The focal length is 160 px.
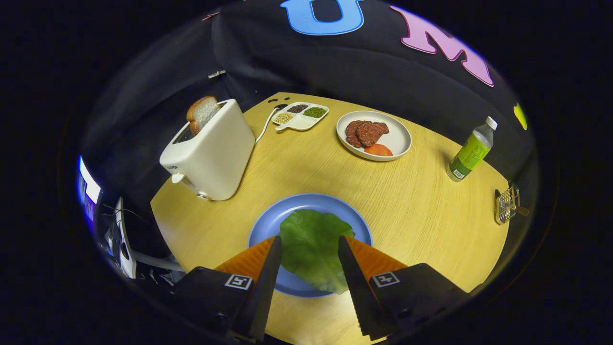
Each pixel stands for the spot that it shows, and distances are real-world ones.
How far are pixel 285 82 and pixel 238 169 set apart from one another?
1.999 ft

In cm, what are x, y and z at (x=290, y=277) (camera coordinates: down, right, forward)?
(18.6, -3.4, 20.9)

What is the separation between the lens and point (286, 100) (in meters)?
0.59

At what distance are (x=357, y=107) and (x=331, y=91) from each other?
0.17 metres

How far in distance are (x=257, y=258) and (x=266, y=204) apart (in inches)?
8.52

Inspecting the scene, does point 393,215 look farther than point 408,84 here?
No

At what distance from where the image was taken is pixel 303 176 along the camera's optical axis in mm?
341

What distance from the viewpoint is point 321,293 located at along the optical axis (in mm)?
176

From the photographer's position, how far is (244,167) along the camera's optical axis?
14.01 inches

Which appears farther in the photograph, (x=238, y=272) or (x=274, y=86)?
(x=274, y=86)

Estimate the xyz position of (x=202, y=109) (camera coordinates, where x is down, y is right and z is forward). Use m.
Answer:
(-0.164, -0.224, 0.236)

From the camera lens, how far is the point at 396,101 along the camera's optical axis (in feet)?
1.44

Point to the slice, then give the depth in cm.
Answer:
(202,113), 23.8 cm

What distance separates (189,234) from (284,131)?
0.42 m

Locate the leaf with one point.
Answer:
(311, 249)

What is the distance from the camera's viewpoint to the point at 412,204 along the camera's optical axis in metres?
0.27

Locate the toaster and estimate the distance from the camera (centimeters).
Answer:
(210,153), 24.0 centimeters

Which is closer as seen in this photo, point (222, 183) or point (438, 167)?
point (222, 183)

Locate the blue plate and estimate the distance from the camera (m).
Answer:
(268, 222), 0.260 m

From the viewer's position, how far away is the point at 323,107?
0.48 metres

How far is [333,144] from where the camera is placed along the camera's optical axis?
0.39m
